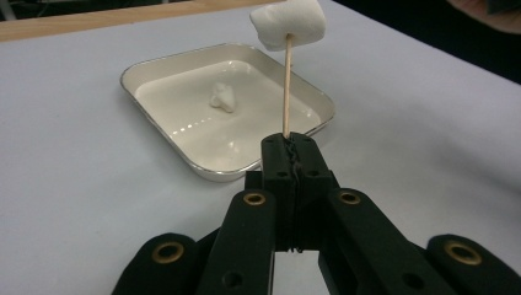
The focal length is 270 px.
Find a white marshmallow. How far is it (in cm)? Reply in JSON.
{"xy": [294, 16], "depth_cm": 15.1}
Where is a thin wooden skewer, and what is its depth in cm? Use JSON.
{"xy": [288, 37], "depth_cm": 16.3}
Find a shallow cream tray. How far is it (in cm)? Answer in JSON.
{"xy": [214, 137], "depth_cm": 21.7}
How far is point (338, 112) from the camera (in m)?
0.273
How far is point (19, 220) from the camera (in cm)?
14.8
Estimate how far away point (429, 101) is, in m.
0.324
